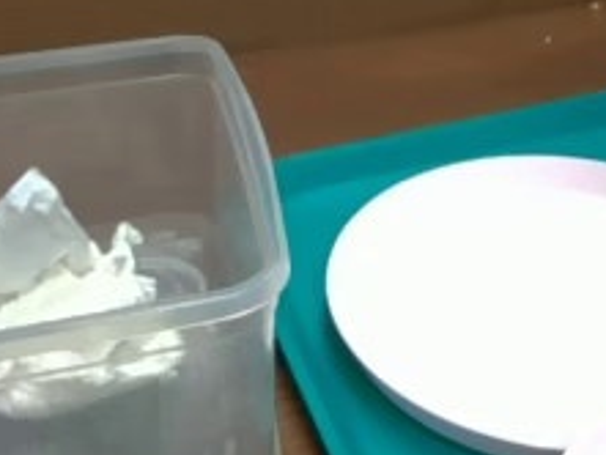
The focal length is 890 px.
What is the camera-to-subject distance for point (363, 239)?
0.390m

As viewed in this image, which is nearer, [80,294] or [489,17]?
[80,294]

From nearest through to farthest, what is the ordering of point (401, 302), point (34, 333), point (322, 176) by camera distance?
point (34, 333), point (401, 302), point (322, 176)

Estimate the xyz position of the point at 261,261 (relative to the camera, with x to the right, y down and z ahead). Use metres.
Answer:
(-0.011, 0.009, 0.238)

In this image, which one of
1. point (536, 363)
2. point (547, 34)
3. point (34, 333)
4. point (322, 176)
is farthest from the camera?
point (547, 34)

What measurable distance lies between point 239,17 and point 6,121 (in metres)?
0.264

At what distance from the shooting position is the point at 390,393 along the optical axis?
1.040 feet

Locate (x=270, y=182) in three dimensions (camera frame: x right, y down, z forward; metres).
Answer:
(-0.010, -0.014, 0.271)

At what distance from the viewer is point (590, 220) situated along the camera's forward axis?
40.7cm

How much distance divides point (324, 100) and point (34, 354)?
352mm

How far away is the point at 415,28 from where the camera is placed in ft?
2.082

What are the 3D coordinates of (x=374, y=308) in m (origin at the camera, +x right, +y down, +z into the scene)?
(0.029, 0.032, 0.364)

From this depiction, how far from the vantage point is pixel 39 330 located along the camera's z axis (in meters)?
0.220

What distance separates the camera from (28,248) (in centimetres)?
30.8

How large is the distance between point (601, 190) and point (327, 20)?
0.881ft

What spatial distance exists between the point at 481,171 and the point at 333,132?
114 millimetres

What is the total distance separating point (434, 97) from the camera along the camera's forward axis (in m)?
0.544

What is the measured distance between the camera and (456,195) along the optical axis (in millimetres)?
418

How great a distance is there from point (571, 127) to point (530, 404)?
215 mm

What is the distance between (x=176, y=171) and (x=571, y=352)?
18.1cm

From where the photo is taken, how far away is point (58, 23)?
1.876ft

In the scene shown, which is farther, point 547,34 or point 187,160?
point 547,34
